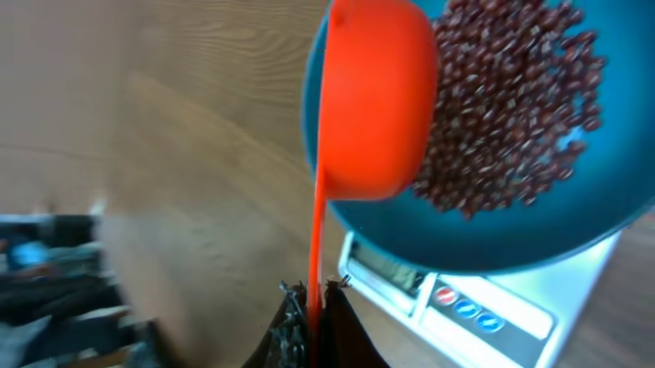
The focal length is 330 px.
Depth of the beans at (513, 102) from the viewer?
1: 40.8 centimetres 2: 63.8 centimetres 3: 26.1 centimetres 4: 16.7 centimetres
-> 4
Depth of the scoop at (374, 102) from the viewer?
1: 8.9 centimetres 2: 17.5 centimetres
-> 1
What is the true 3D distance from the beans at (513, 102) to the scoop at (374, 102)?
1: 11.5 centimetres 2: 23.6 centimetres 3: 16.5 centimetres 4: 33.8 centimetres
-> 1
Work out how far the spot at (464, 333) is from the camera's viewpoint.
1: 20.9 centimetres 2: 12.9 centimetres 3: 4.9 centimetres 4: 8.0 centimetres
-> 1
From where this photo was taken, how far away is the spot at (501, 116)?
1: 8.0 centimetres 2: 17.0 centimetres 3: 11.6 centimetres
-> 2
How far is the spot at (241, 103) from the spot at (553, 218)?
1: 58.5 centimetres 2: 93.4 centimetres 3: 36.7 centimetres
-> 3
